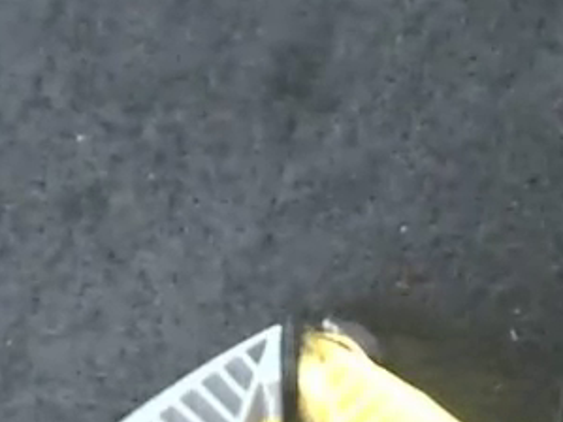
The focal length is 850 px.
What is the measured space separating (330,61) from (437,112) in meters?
0.016

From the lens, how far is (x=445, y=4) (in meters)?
0.116

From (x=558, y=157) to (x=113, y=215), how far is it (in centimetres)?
6.4

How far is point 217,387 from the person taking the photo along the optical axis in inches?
4.38

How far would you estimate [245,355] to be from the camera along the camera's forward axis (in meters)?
0.117

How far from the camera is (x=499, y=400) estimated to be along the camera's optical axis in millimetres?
123

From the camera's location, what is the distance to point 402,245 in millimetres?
121

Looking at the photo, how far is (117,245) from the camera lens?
0.415 feet

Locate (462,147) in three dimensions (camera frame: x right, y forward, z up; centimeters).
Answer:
(2.5, 11.8, 0.9)

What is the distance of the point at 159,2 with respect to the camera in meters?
0.121

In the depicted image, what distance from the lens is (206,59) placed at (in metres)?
0.121

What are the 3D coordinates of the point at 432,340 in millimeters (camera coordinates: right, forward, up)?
(22, 122, -19)

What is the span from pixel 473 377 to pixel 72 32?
75 mm

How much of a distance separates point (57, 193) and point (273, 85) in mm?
35

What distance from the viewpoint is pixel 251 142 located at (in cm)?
12.2

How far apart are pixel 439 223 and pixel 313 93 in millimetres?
26

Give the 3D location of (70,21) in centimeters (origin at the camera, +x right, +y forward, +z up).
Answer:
(-2.9, 12.3, 2.7)
